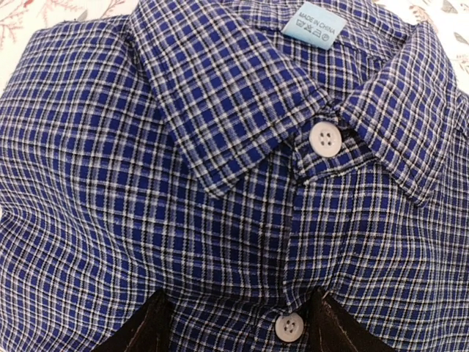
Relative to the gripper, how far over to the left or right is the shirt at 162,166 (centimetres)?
Left: 2.7 centimetres

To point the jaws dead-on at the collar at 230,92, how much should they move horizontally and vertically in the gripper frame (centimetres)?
Left: 0.3 centimetres, then up: 7.8 centimetres

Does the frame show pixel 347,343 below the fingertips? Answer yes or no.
Yes

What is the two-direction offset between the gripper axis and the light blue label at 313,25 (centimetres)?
Right: 2.9 centimetres, then up: 10.5 centimetres

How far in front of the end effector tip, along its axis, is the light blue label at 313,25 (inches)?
Approximately 1.5 inches

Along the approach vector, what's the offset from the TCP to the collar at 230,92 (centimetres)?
Approximately 2.2 centimetres

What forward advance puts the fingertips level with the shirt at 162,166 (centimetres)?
Approximately 1.6 centimetres

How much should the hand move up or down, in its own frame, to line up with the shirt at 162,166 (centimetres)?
Up: 5.3 centimetres

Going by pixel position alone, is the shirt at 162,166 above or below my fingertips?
Above

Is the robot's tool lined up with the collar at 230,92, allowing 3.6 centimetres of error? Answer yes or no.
No

